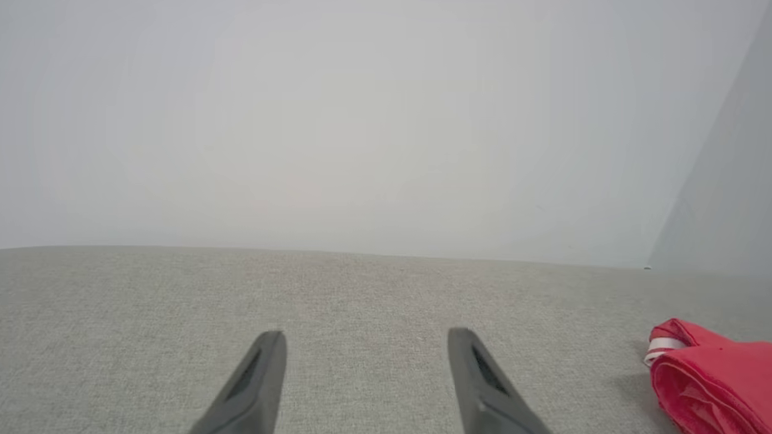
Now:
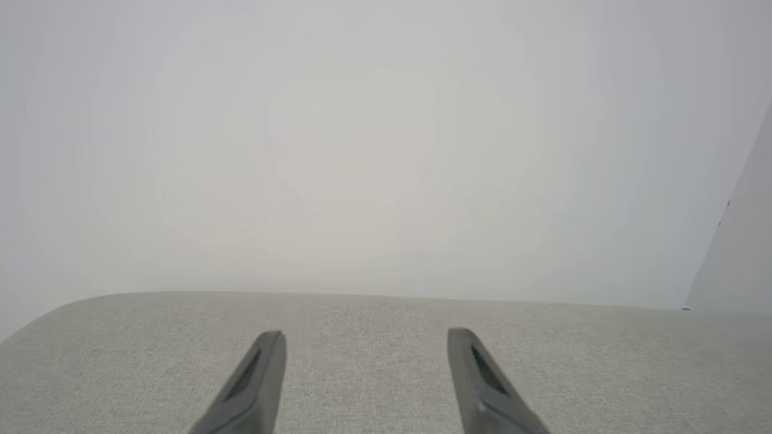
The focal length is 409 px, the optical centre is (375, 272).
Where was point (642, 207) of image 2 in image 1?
[611, 160]
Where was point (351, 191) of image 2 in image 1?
[295, 130]
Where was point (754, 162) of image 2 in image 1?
[727, 115]
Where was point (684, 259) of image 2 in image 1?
[648, 217]
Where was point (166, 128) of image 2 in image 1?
[63, 45]
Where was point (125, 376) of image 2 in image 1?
out of view
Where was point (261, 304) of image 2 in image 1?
[183, 261]
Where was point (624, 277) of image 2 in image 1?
[587, 235]
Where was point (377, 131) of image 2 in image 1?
[325, 58]
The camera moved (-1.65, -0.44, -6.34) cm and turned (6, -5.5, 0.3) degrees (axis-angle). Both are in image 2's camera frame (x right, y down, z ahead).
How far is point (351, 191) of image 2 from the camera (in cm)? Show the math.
Same point in image 1: (295, 130)
Lens distortion: small
Corrected for the turn = (295, 130) rotated by (-6, 5.5, -0.3) degrees = (336, 178)
Parallax in x = 336 - 351 = -15 px
Pixels from centre = 336 - 375 = -39 px
Depth = (focal length · move right - pixels from centre · move ahead) / parallax = (409 · (-1.65) - (-39) · (-6.34)) / (-15) = (-674.85 - 247.26) / (-15) = -922.11 / (-15) = 61.5 cm
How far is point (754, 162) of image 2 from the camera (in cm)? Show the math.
Same point in image 1: (727, 115)
Lens distortion: too large to triangulate
Depth by eye ≈ 67.1 cm
